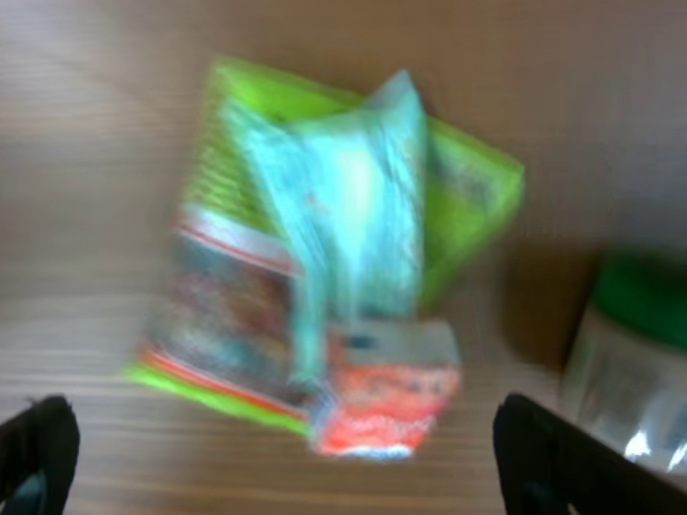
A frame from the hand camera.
Which way must you shift to be aligned with the jar: left or right?
A) right
B) left
A) right
The green lid: nearer than 40 centimeters to the end effector's fingertips?
A) Yes
B) No
A) Yes
